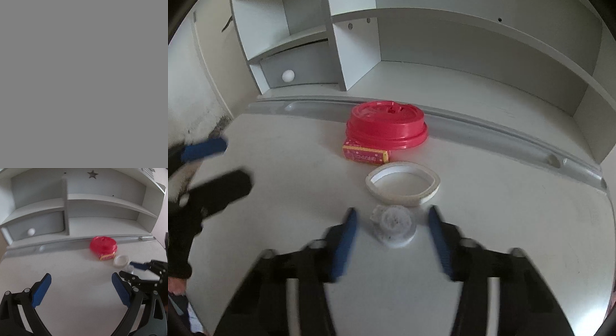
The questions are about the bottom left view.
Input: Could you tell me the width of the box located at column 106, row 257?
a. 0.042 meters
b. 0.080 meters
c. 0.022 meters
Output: b. 0.080 meters
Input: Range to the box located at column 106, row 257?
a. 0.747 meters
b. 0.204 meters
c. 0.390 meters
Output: b. 0.204 meters
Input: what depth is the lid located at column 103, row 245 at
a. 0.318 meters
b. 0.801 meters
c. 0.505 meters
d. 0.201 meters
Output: d. 0.201 meters
